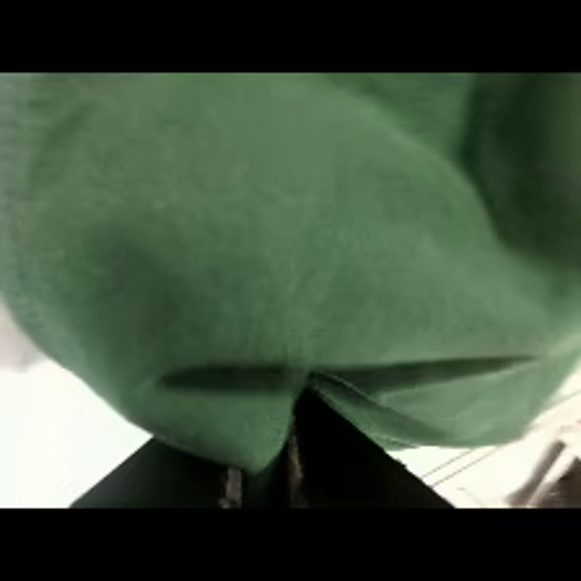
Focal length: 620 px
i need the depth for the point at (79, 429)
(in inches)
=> 6.6 inches, roughly.
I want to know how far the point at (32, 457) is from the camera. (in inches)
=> About 6.4 inches.
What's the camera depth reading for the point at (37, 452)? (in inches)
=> Somewhere near 6.4 inches.
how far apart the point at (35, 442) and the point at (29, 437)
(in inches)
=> Just about 0.1 inches.
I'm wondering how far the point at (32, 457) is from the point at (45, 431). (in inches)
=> approx 0.3 inches
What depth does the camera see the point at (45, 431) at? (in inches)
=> Looks like 6.4 inches.
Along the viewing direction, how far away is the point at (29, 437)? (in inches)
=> Maybe 6.3 inches.
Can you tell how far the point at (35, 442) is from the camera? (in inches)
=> The camera is 6.3 inches from the point at (35, 442).
